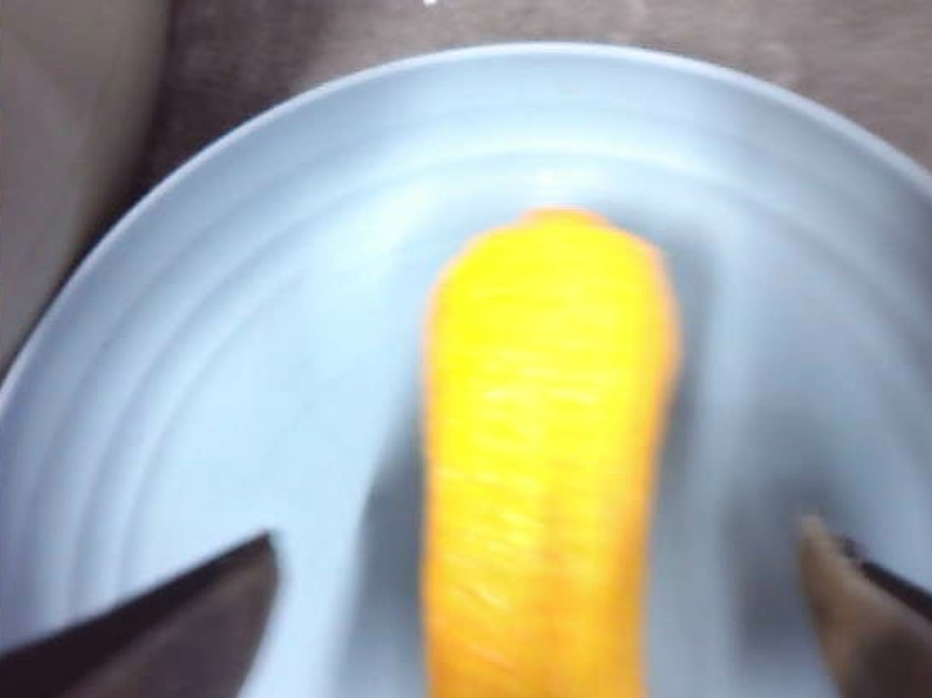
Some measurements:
### Is the gripper going to be short of the plate at (213, 389) even after moving 6.9 cm in the direction it points? (Y/N)
N

### how far left-right is the plate at (213, 389) relative to the hand
Roughly is fine.
left 7 cm

### the depth at the yellow-orange corn at (552, 342)? Roughly is fine.
12 cm

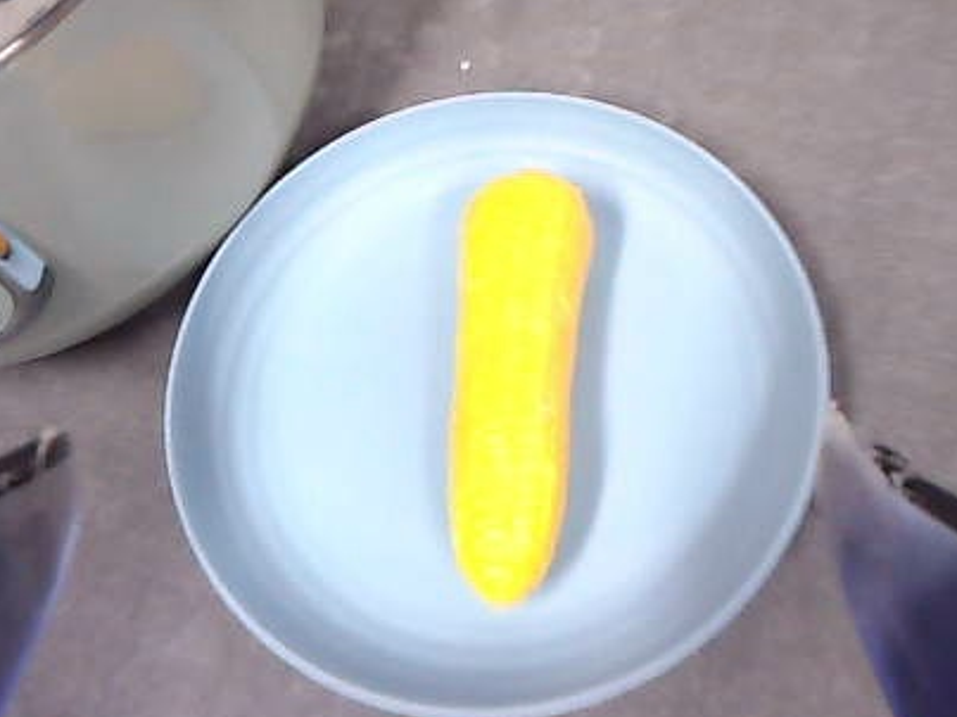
### Is the gripper going to be short of the light-blue plate at (312, 354) even after moving 10 cm in the direction it points? (Y/N)
Y

### how far left-right is the light-blue plate at (312, 354) relative to the hand
Roughly is fine.
left 5 cm

### the depth at the corn at (523, 264)? Roughly is fine.
32 cm

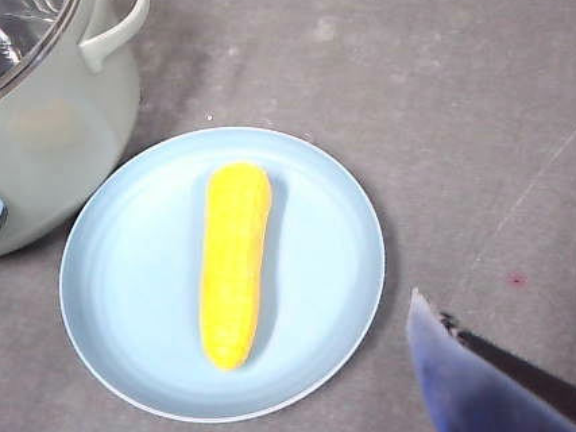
### Is the gripper going to be short of the light-blue plate at (131, 263) even after moving 10 cm in the direction it points? (Y/N)
Y

### how far left-right is the light-blue plate at (131, 263) relative to the hand
Roughly is fine.
left 5 cm

### the depth at the corn at (239, 186)? Roughly is fine.
38 cm

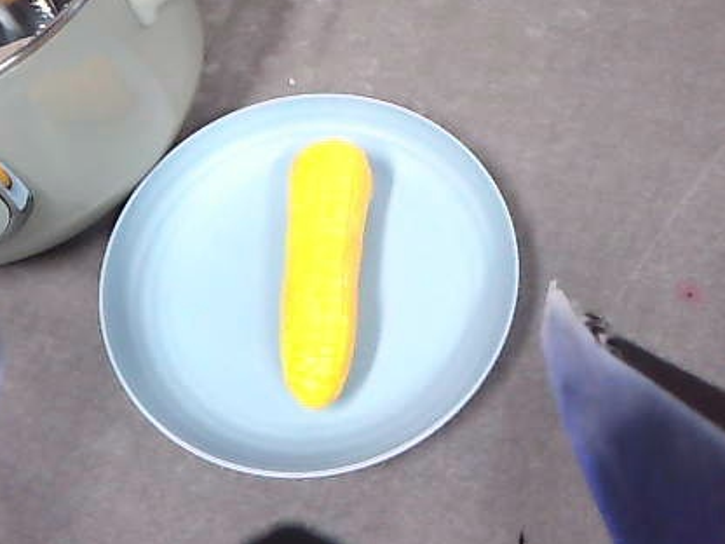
### Is the gripper going to be short of the light-blue plate at (192, 264) even after moving 13 cm in the direction it points? (Y/N)
Y

### how far left-right is the light-blue plate at (192, 264) relative to the hand
Roughly is fine.
left 4 cm

### the depth at the corn at (328, 176)? Roughly is fine.
38 cm

